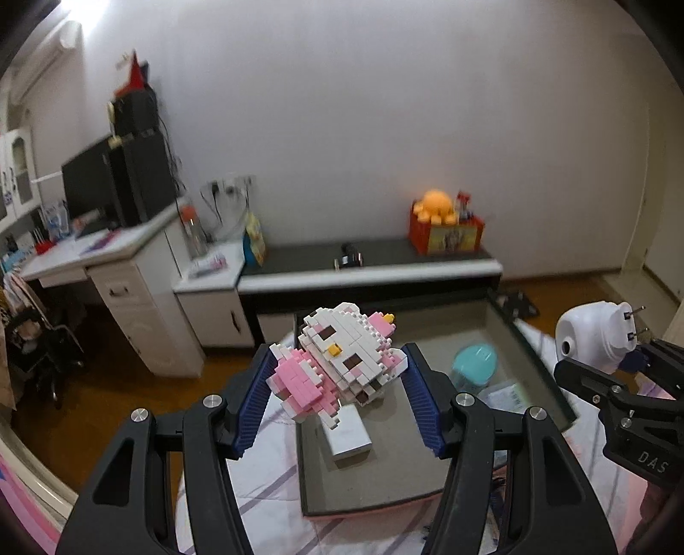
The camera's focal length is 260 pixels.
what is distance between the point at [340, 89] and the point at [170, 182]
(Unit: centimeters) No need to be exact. around 87 cm
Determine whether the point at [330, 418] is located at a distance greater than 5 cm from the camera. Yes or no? yes
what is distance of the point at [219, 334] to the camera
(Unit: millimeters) around 1126 mm
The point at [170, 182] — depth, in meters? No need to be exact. around 0.98 m
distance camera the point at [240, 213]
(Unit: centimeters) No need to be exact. around 118 cm
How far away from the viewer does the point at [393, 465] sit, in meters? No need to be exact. around 0.20 m
